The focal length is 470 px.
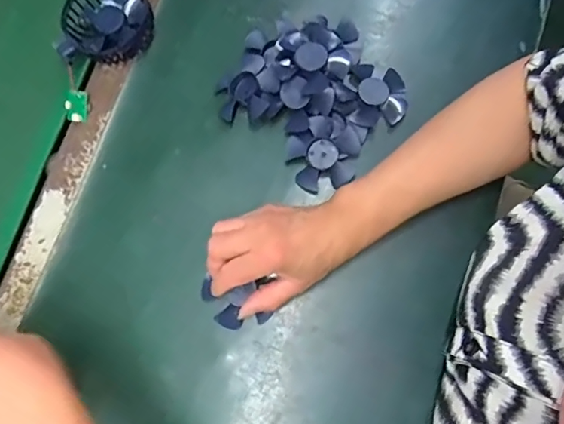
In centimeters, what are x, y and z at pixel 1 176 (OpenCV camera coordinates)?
(-34.2, -4.4, 59.3)

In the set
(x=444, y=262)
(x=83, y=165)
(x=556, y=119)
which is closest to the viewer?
(x=556, y=119)

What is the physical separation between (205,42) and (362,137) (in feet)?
0.640

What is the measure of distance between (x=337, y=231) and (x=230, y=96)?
0.608 ft

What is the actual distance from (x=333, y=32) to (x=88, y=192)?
29.5 centimetres

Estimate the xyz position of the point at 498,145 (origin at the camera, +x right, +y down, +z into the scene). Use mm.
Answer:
(187, -57, 397)

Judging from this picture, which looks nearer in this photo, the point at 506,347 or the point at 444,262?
the point at 506,347

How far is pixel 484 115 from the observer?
395 millimetres

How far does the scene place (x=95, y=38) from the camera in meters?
0.496

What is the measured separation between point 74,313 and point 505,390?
39.3 centimetres

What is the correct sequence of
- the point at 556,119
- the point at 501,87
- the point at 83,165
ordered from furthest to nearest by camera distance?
the point at 83,165 > the point at 501,87 > the point at 556,119

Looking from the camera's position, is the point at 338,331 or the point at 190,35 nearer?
the point at 338,331

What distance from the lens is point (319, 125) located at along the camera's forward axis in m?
0.460

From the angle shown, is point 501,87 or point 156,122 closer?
point 501,87

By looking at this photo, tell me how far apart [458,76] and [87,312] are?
477 millimetres

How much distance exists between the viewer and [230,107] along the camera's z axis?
47.2 centimetres

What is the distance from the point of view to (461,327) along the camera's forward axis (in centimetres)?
35.1

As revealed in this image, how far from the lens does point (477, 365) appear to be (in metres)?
0.314

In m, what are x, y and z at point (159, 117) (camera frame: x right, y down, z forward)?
(-0.127, -0.098, 0.495)

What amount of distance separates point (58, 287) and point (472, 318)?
38.2cm

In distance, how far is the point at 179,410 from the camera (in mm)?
487

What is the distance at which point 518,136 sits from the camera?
394 millimetres

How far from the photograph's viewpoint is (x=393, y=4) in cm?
50.2
